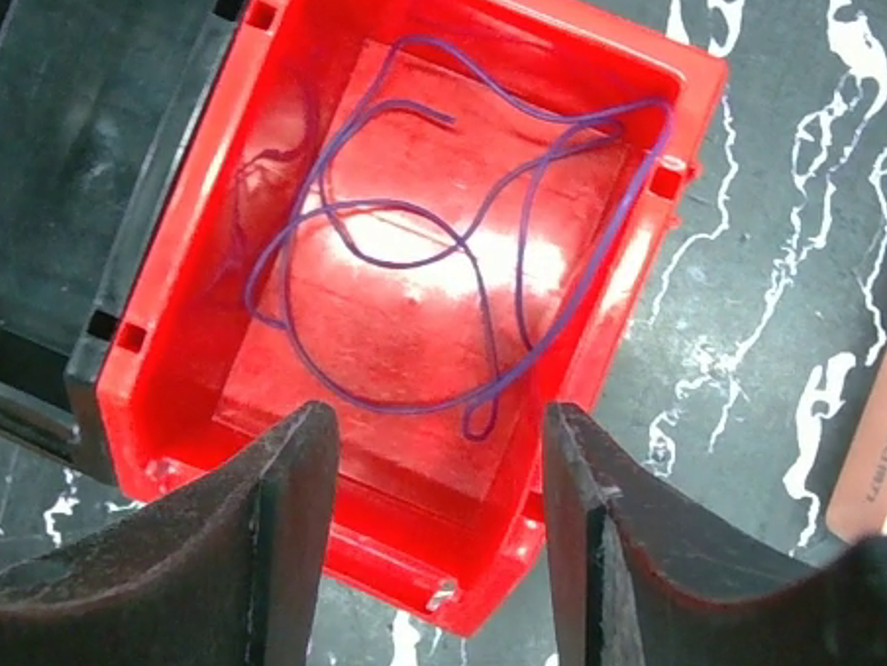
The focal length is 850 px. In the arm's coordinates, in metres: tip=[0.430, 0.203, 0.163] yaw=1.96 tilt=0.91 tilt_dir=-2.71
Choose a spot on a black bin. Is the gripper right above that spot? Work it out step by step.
Black bin: pixel (0, 22)
Going straight down, the gripper lands at: (476, 387)
Error right in the image: about -0.165 m
Error up in the image: about 0.128 m
Image right, in the arm's axes = (cos(yaw), sin(yaw)) = (cos(1.96), sin(1.96)) = (-0.379, 0.925)
Image up, in the arm's axes = (-sin(yaw), cos(yaw)) = (-0.925, -0.379)
Move = error right * image right + error up * image up = -0.165 * (-0.379, 0.925) + 0.128 * (-0.925, -0.379) = (-0.056, -0.201) m
Target = tip + move = (0.430, 0.203) + (-0.056, -0.201) = (0.374, 0.002) m
Distance to move = sqrt((-0.056)^2 + (-0.201)^2) = 0.209 m
Lined up (within 0.02 m)? 0.209 >= 0.02, so no
